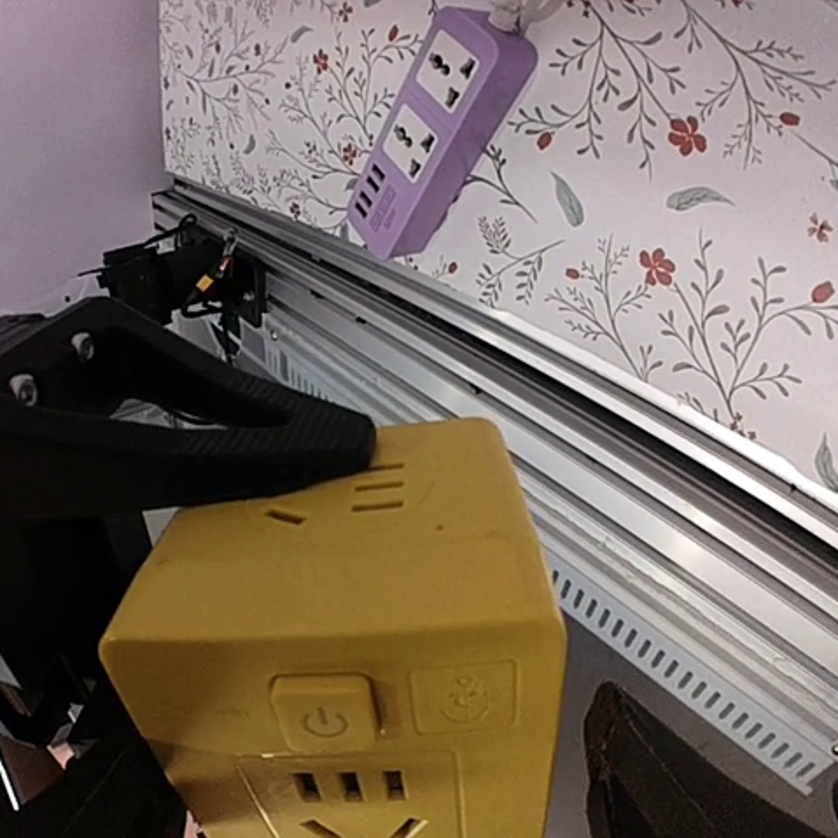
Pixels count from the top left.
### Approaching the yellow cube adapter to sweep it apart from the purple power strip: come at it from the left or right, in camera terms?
right

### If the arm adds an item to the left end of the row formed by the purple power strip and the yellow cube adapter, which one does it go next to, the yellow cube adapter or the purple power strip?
the yellow cube adapter

